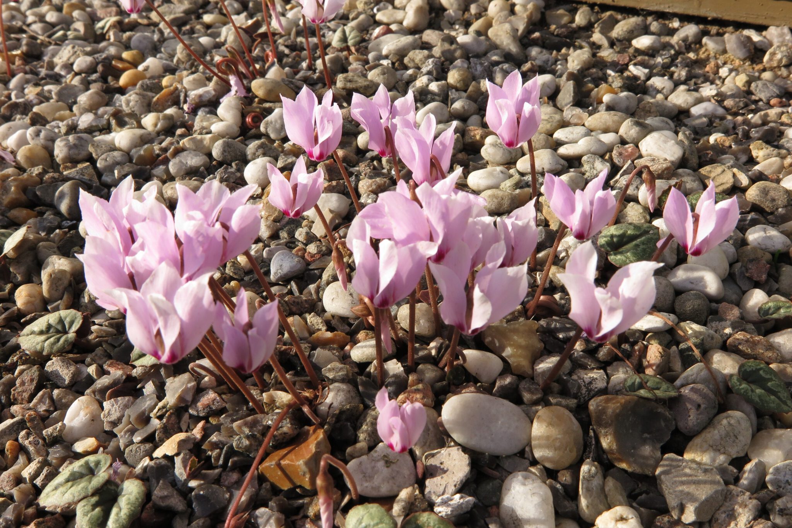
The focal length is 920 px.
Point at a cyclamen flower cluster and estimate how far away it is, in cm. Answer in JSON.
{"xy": [173, 268], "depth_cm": 27.9}
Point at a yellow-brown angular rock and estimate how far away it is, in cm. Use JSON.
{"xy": [297, 460], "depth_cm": 33.0}
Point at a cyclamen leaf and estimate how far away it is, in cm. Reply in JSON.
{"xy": [75, 484], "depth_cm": 33.1}
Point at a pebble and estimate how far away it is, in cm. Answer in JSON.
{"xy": [486, 423], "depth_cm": 34.0}
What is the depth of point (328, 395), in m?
0.357
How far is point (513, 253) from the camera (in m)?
0.327
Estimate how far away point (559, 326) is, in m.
0.384
